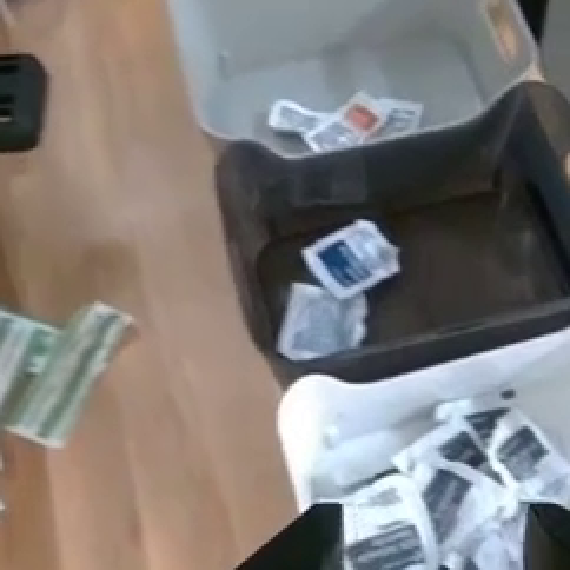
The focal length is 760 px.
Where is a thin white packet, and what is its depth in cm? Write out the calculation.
Position in the image: (349, 257)
Opposite edges: (317, 278), (388, 241)
Size in the image = sqrt((388 - 317)**2 + (278 - 241)**2) = 80 px
Actual size ~ 4.8 cm
Distance = focal length * actual size / size in the image = 760 * 4.8 / 80 = 45.6 cm
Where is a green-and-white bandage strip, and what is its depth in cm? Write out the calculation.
Position in the image: (45, 413)
Opposite edges: (31, 440), (110, 309)
Size in the image = sqrt((110 - 31)**2 + (440 - 309)**2) = 153 px
Actual size ~ 8.7 cm
Distance = focal length * actual size / size in the image = 760 * 8.7 / 153 = 43.2 cm
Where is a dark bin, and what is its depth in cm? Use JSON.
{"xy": [465, 191], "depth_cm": 48.0}
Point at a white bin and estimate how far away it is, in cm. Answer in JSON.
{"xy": [307, 38], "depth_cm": 51.0}
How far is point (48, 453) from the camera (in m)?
0.415
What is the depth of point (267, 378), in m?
0.434
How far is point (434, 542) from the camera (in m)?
0.362
